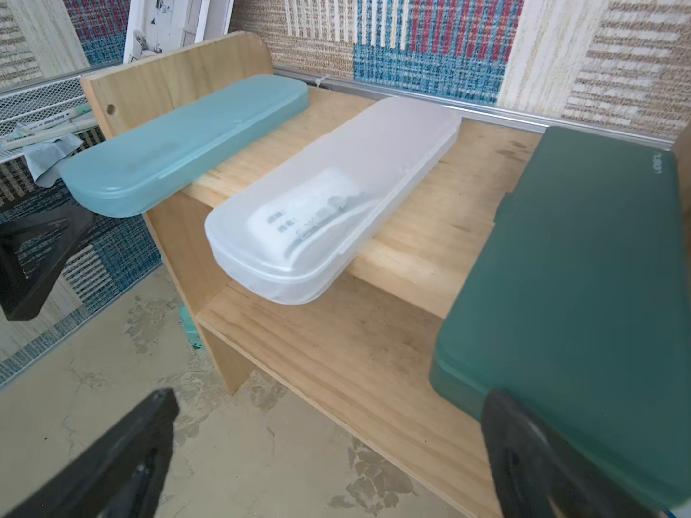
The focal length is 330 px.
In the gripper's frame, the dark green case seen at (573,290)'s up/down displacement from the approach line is 1 centimetre up.
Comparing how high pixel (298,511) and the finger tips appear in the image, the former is lower.
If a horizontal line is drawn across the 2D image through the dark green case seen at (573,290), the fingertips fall below it.
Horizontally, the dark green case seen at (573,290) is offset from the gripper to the right.
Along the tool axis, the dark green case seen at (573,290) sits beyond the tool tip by 4 centimetres.
